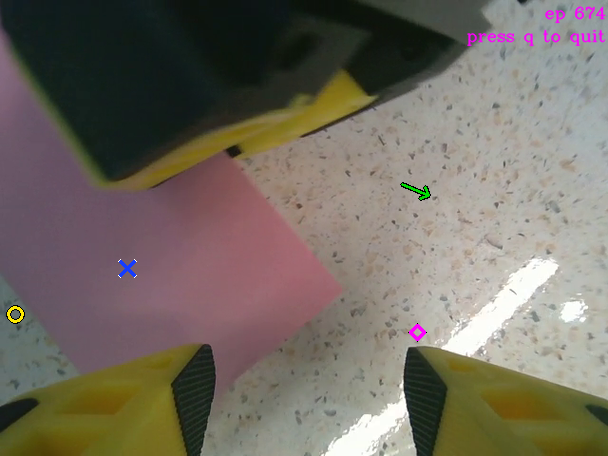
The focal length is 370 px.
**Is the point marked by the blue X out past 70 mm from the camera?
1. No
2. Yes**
2. Yes

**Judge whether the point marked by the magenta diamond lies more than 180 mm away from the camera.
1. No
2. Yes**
1. No

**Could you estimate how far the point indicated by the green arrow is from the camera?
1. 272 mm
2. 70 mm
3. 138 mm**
3. 138 mm

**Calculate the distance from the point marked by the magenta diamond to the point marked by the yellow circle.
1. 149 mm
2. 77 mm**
1. 149 mm

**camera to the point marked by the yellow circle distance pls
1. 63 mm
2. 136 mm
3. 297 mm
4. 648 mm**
2. 136 mm

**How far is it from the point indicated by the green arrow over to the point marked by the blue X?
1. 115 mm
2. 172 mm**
1. 115 mm

